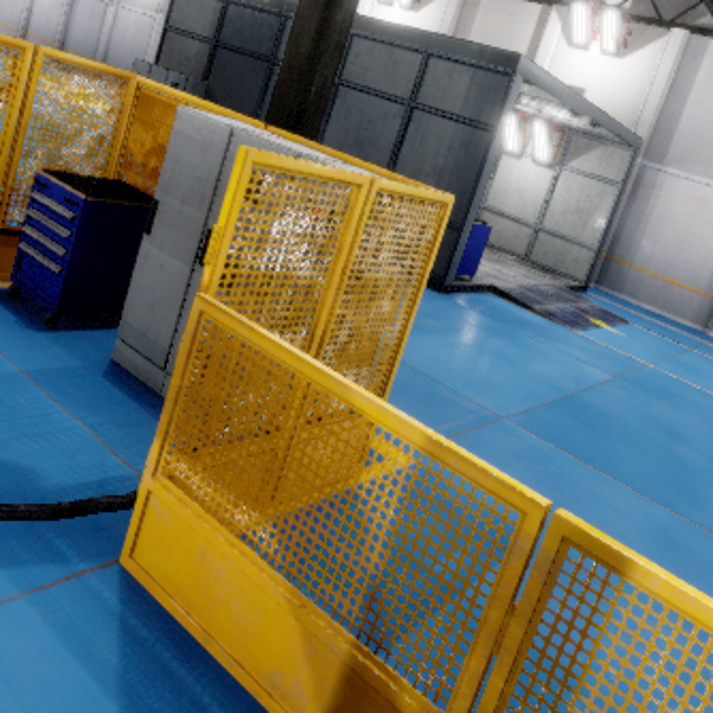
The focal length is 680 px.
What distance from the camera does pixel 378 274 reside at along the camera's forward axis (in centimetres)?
455

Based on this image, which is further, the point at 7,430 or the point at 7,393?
the point at 7,393

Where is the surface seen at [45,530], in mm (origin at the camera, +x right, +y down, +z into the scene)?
(-1586, 862, 4030)

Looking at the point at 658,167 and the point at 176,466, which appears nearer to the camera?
the point at 176,466

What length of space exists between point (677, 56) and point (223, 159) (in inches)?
699

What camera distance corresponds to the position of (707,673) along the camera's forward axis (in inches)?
171

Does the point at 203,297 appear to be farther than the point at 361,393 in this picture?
Yes

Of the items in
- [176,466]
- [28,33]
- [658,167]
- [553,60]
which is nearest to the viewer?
[176,466]

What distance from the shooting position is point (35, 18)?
38.6 meters

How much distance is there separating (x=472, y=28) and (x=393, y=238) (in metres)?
20.5

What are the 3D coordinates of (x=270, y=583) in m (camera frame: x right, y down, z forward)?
(-0.35, 0.97, 3.27)

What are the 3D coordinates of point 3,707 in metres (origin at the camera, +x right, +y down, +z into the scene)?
(-1.31, 1.30, 3.07)

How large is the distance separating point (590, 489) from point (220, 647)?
4.01 meters

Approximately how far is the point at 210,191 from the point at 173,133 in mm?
651

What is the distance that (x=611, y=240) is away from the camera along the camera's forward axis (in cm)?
1967

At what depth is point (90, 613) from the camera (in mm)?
3590

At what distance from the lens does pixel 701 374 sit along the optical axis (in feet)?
41.9

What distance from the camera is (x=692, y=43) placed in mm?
17572

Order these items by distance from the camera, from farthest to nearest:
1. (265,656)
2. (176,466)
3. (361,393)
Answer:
(176,466) → (265,656) → (361,393)

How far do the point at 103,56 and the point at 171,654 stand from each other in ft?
123

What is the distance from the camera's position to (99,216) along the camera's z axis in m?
6.09

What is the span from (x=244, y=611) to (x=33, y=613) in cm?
94

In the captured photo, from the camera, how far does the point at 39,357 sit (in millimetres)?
5811
